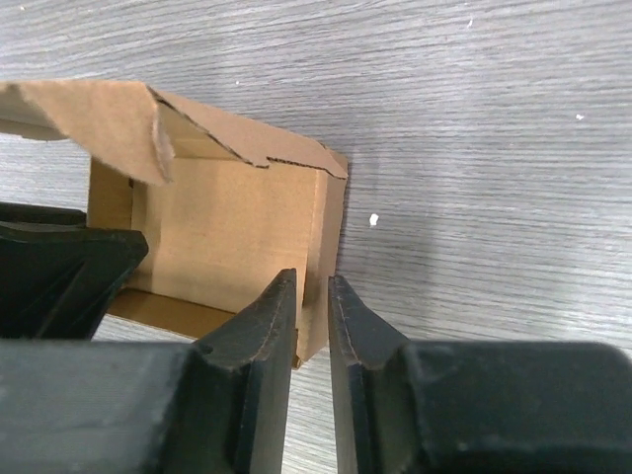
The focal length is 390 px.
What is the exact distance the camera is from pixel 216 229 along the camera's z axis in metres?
0.195

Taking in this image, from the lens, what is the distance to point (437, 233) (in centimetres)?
15.3

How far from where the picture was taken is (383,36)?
15.9 cm

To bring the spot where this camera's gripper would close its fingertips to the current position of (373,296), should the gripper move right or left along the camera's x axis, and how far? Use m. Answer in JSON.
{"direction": "right", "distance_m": 0.027}

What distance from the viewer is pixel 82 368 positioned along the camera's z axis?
0.110 ft

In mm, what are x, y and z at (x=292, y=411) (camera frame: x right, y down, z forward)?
(-12, 83, 182)

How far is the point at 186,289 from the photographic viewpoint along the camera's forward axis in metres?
0.203

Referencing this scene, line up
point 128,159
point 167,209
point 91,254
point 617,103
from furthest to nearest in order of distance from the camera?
point 167,209
point 91,254
point 617,103
point 128,159

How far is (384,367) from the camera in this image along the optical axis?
4.2 centimetres

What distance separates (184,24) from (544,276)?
20.6cm

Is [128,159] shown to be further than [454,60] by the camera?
No

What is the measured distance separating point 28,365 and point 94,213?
0.185 m

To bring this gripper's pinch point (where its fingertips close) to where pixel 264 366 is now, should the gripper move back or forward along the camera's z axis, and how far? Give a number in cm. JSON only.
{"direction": "back", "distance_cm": 8.6}

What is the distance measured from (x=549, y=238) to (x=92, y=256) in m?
0.180

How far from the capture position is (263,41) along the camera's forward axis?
182 mm

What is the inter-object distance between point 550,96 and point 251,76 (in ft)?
0.418

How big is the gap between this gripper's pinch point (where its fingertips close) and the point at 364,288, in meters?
0.029

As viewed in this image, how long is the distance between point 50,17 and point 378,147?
232 millimetres

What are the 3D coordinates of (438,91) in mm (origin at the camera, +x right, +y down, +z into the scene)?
(48, -57, 151)

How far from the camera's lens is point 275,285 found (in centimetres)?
12.9

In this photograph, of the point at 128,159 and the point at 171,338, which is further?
the point at 171,338

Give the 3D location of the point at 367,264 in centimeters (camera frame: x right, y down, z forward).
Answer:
(2.1, 1.2, 16.5)

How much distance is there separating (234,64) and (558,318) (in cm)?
17.8

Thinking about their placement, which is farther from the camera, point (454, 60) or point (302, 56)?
point (302, 56)

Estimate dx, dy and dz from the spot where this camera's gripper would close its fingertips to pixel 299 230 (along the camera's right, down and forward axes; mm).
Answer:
(-5, -21, 27)

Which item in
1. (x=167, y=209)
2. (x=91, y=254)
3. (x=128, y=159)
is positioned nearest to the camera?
(x=128, y=159)

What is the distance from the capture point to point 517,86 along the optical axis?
14.0cm
